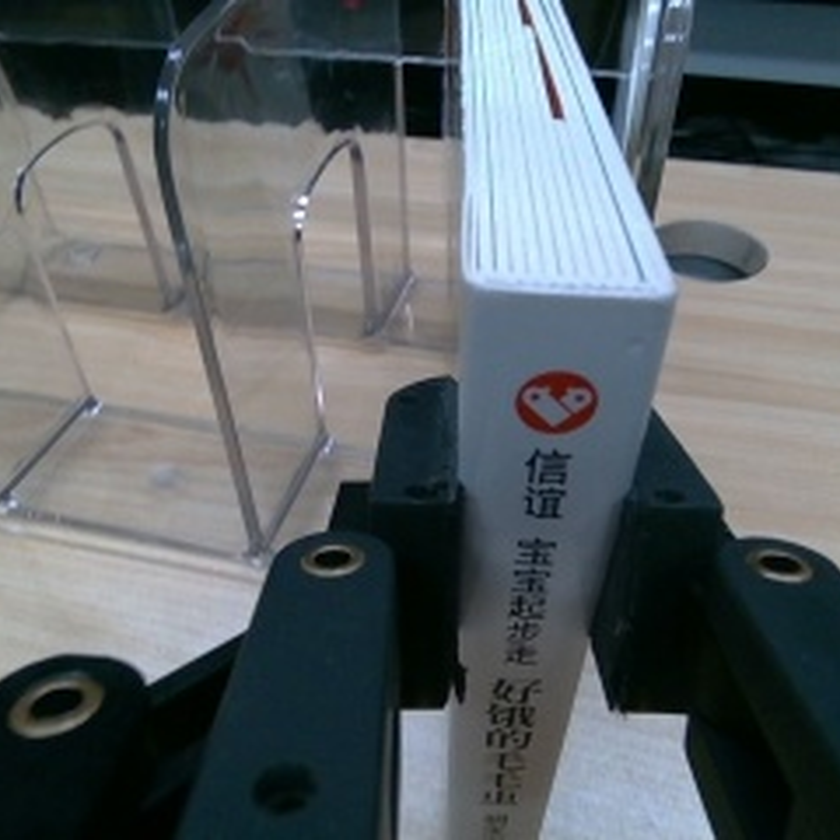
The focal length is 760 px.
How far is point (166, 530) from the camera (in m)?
0.21
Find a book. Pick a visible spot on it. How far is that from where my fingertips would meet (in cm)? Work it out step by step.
Where the fingertips would meet: at (510, 464), depth ~ 11.2 cm
Book: at (551, 351), depth ~ 6.5 cm
Ahead = object depth - fingertip depth = 6.5 - 11.2 = -4.7 cm
Right of the fingertips ~ 0.0 cm
Down from the fingertips ~ -1.2 cm
Straight-line distance = sqrt(ahead**2 + right**2 + down**2) = sqrt((-4.7)**2 + 0.0**2 + (-1.2)**2) = 4.9 cm
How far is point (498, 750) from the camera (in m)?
0.10
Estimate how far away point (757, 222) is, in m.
0.33
